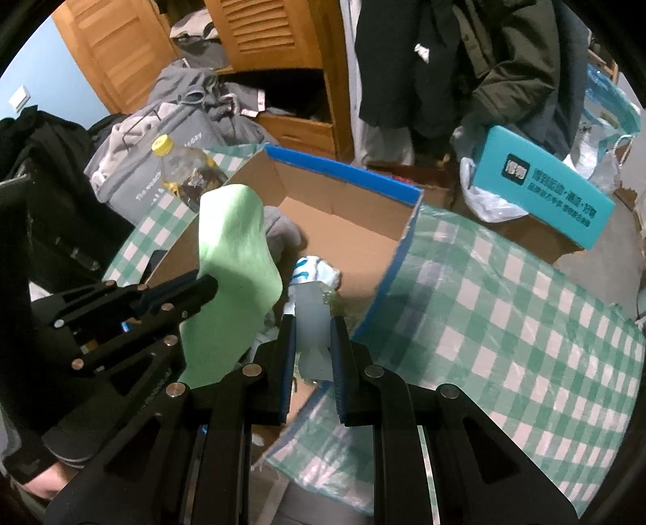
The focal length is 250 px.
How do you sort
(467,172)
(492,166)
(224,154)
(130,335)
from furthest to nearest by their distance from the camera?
1. (224,154)
2. (467,172)
3. (492,166)
4. (130,335)

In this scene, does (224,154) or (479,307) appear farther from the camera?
(224,154)

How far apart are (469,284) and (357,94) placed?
0.52 m

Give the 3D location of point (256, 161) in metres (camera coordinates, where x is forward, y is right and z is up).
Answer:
(0.321, -0.078, 0.138)

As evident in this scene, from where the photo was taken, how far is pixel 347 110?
0.68 metres

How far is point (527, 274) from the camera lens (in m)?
0.26

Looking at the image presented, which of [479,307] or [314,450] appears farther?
[479,307]

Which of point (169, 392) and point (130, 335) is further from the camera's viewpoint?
point (130, 335)

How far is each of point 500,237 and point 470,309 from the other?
123 mm

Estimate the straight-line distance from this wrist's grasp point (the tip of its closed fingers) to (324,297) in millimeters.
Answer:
18

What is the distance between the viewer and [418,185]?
62.1 centimetres

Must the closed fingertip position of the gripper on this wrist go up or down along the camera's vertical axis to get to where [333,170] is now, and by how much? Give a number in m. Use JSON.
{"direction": "up", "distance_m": 0.144}

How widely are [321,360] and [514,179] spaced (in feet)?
1.57

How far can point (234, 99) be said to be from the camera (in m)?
0.78

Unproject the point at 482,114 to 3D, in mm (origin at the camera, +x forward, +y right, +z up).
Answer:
(309, 301, 260)

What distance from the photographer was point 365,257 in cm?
32.9

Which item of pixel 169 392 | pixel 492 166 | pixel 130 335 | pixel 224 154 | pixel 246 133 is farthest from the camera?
pixel 246 133

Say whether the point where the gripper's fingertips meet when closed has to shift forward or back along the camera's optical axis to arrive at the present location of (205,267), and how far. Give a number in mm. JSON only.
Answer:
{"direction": "forward", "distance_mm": 31}

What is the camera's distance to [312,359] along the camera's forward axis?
0.401 feet

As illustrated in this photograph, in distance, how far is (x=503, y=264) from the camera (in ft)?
0.90

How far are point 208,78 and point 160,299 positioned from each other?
2.858ft

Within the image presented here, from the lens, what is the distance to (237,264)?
0.586 ft

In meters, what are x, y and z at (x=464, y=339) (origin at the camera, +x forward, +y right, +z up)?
(0.250, 0.183, -0.094)

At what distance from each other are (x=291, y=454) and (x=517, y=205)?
0.56 meters

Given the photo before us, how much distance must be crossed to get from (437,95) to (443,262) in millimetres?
358

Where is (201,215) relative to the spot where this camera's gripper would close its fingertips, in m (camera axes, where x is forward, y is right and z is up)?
(0.037, -0.082, 0.070)

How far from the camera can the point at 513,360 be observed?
0.746 feet
